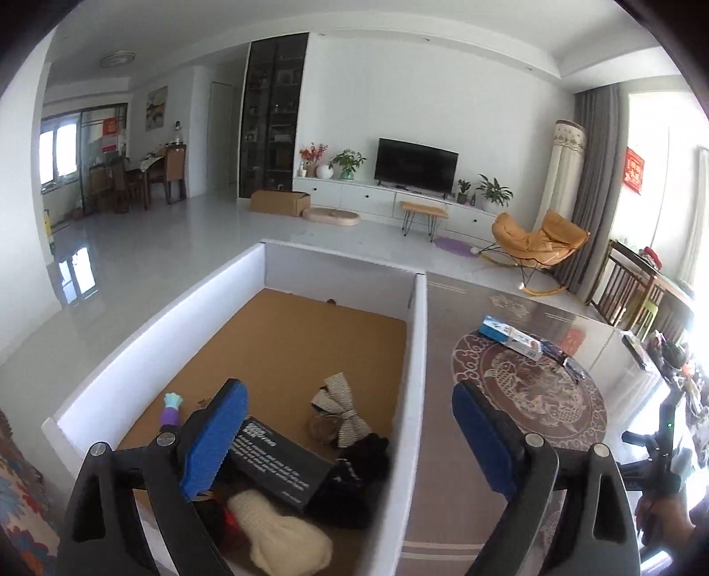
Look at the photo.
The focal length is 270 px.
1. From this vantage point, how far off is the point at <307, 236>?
about 2.35 m
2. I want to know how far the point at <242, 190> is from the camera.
about 3.17 m
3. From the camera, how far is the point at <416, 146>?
about 2.53 m
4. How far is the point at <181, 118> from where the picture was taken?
about 2.86 m
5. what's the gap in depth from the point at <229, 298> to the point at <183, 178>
about 2.86 m
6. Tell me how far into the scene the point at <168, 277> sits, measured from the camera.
about 1.57 m
